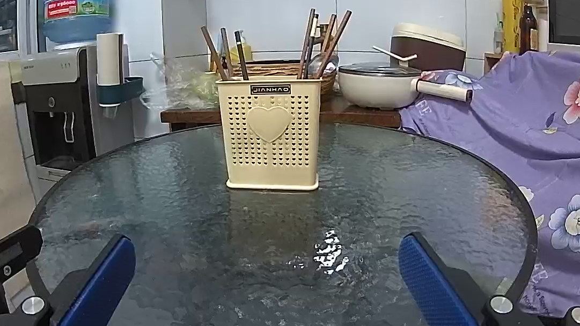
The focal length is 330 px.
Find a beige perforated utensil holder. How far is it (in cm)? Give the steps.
Location: (270, 116)
Opposite edges: (266, 188), (269, 77)
Span in the image = √((269 - 266)² + (188 - 77)²) = 111 px
Real span ≈ 15.9 cm
Distance from the camera = focal length × real span / span in the image = 330 × 15.9 / 111 = 47.3 cm
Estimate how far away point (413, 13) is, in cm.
125.5
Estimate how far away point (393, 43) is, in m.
1.157
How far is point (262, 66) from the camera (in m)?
1.033
